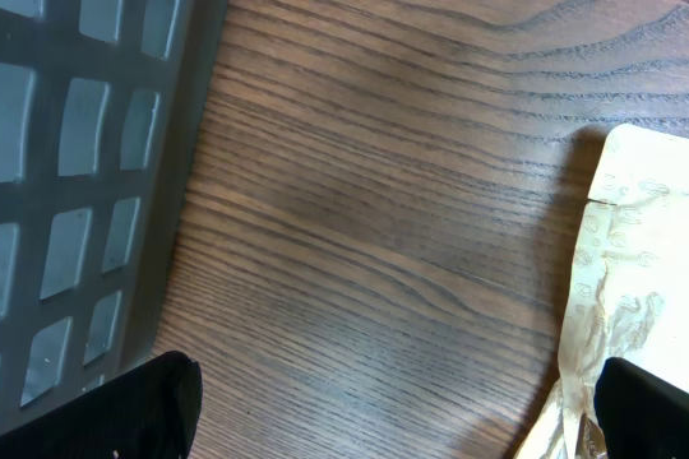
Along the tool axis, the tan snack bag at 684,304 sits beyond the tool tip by 2.9 centimetres.
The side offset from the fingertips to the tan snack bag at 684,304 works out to 8.8 centimetres right.
